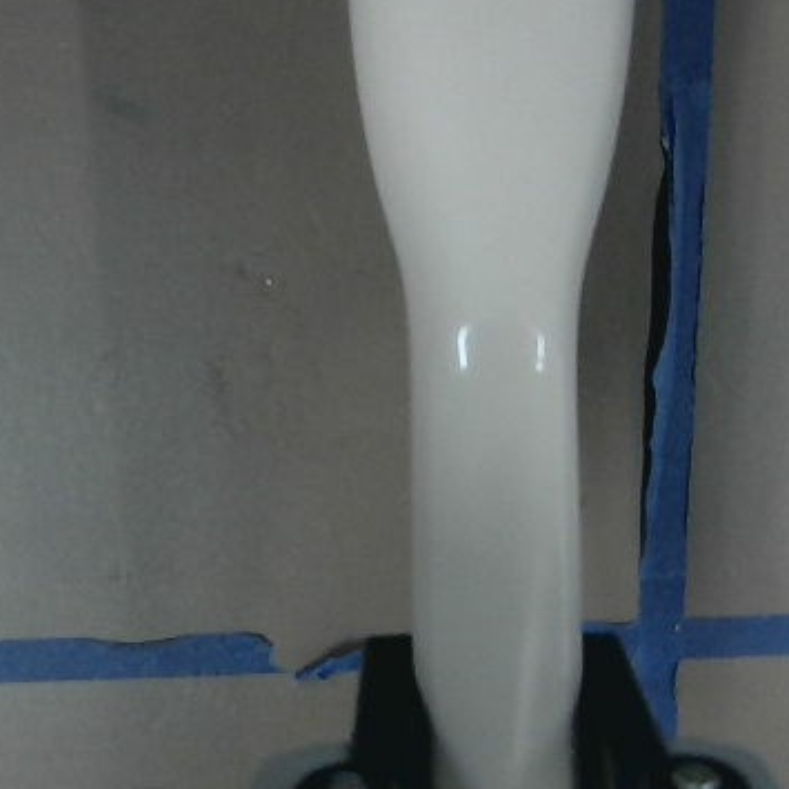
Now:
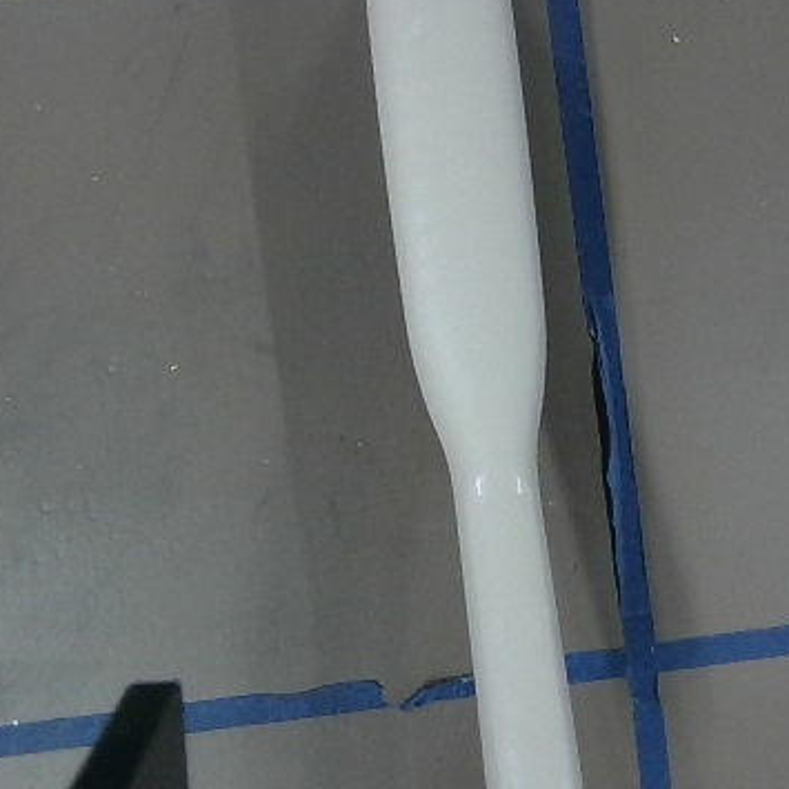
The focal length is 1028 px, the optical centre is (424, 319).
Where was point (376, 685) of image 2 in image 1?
[263, 642]
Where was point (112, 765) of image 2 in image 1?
on the gripper
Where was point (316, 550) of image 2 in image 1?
[187, 438]
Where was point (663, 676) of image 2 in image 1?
[686, 665]
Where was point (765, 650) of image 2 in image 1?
out of view
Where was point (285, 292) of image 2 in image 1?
[163, 13]
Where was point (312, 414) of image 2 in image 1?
[194, 225]
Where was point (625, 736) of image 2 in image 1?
hidden
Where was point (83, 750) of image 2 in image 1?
out of view
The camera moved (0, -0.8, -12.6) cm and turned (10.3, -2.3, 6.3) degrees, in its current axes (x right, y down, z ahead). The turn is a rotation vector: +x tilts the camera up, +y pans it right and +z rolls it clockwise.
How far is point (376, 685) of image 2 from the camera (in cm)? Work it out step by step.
Same point in image 1: (263, 642)
Lens distortion: small
With the camera's turn undone = (263, 642) rotated by (-10.3, 2.3, -6.3) degrees = (344, 872)
Disparity in y = 872 - 685 = 187 px
Pixels from centre = 872 - 319 = 553 px
Depth = (focal length * move down - pixels from centre * move ahead) / disparity = (1028 * (-0.8) - 553 * (-12.6)) / 187 = (-822.4 - (-6967.8)) / 187 = 6145.4 / 187 = 32.9 cm
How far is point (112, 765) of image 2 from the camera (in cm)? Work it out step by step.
Same point in image 1: it moves with the camera, so can't triangulate
Estimated depth ≈ 12.0 cm
